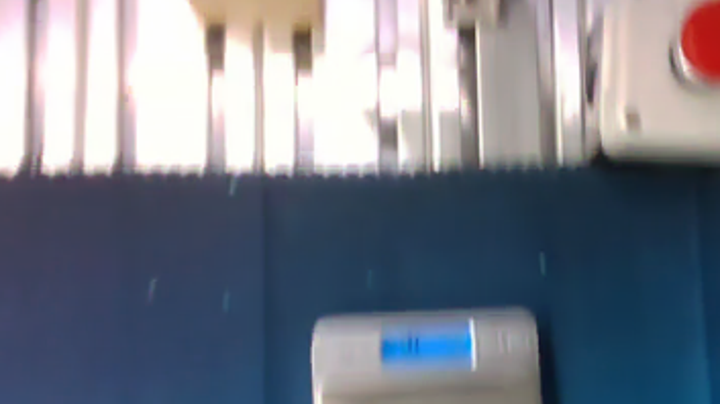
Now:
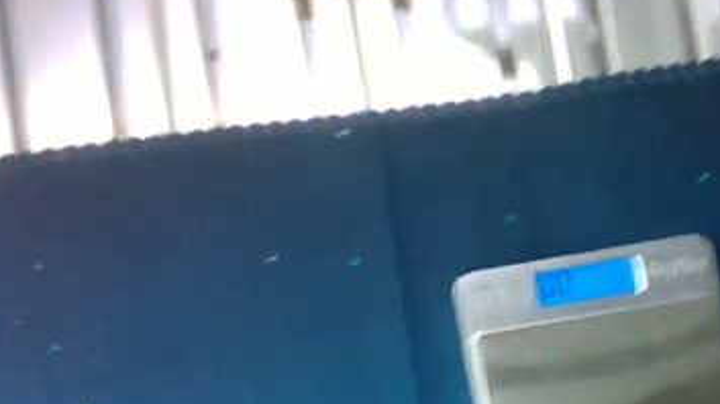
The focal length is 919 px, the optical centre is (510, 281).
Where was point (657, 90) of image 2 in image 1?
[514, 184]
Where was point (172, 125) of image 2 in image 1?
[80, 157]
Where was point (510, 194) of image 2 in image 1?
[374, 254]
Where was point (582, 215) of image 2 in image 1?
[434, 280]
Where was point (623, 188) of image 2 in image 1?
[472, 261]
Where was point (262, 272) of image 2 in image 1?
[144, 294]
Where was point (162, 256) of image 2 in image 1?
[55, 269]
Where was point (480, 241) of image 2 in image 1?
[342, 291]
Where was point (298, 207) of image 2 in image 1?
[185, 241]
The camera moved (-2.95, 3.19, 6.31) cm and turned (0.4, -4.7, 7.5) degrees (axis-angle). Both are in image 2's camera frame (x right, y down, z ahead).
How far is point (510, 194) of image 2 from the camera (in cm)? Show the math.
Match in image 1: (374, 254)
Lens distortion: small
Without the rotation = (374, 254) rotated by (-0.4, 4.7, -7.5) degrees = (448, 274)
Parallax in y = 274 - 194 = 80 px
Pixels from centre = 274 - 281 = -7 px
Depth = (focal length * move down - pixels from centre * move ahead) / parallax = (919 * 3.19 - (-7) * 6.31) / 80 = (2931.61 - (-44.17)) / 80 = 2975.78 / 80 = 37.2 cm
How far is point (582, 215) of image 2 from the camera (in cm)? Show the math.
Match in image 1: (434, 280)
Lens distortion: small
Without the rotation = (434, 280) rotated by (-0.4, 4.7, -7.5) degrees = (510, 291)
Parallax in y = 291 - 215 = 76 px
Pixels from centre = 291 - 281 = 10 px
Depth = (focal length * move down - pixels from centre * move ahead) / parallax = (919 * 3.19 - 10 * 6.31) / 76 = (2931.61 - 63.1) / 76 = 2868.51 / 76 = 37.7 cm
